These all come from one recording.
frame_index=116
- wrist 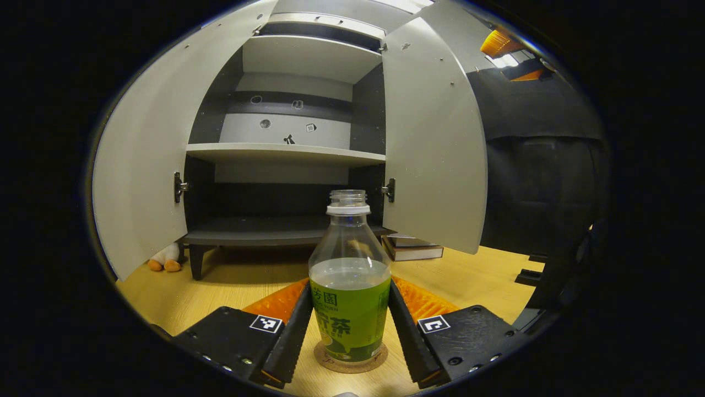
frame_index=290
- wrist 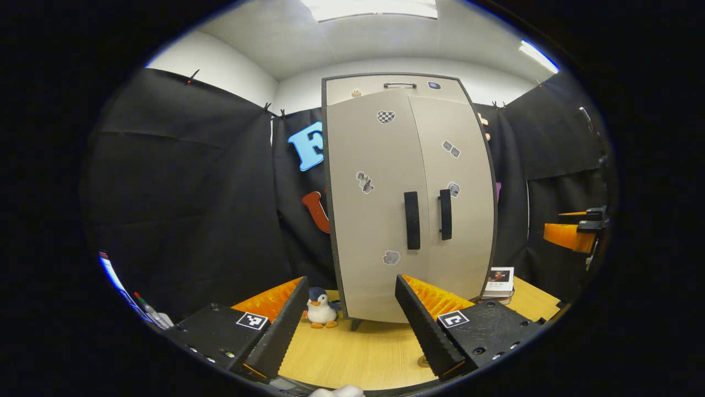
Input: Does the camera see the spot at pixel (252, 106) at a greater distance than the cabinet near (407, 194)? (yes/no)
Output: Yes
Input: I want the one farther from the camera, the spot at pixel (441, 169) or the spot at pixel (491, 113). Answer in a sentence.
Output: Comparing how far the spot at pixel (441, 169) and the spot at pixel (491, 113) are from the camera, the farther is the spot at pixel (491, 113).
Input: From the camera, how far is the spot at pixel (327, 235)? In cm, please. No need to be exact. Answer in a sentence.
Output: Along the camera's viewing axis, the spot at pixel (327, 235) is 118 centimetres out.
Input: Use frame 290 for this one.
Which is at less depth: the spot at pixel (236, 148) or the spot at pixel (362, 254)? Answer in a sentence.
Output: The nearer to the camera, of the spot at pixel (236, 148) and the spot at pixel (362, 254), is the spot at pixel (362, 254).
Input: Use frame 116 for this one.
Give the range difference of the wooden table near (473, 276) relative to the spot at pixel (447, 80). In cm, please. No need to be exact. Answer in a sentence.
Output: Compared with the spot at pixel (447, 80), the wooden table near (473, 276) is farther from the lens by 14 centimetres.
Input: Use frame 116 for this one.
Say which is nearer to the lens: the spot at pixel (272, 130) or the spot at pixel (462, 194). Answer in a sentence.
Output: Of the spot at pixel (272, 130) and the spot at pixel (462, 194), the one in front from the camera's view is the spot at pixel (462, 194).
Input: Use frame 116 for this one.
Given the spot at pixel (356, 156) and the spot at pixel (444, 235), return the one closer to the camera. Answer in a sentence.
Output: Between the spot at pixel (356, 156) and the spot at pixel (444, 235), the one closer to the camera is the spot at pixel (444, 235).
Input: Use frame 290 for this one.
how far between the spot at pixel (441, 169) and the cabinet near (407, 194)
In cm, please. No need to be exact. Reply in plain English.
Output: Straight-line distance, the spot at pixel (441, 169) to the cabinet near (407, 194): 13 centimetres.
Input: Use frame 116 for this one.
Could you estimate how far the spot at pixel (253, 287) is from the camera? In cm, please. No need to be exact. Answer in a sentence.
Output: The range from the camera to the spot at pixel (253, 287) is 34 centimetres.
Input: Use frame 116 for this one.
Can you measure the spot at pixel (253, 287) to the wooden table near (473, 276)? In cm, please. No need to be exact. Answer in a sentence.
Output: Between the spot at pixel (253, 287) and the wooden table near (473, 276), the distance is 58 centimetres.
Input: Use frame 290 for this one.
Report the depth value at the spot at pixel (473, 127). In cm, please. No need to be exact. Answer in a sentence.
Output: The spot at pixel (473, 127) has a depth from the camera of 43 centimetres.
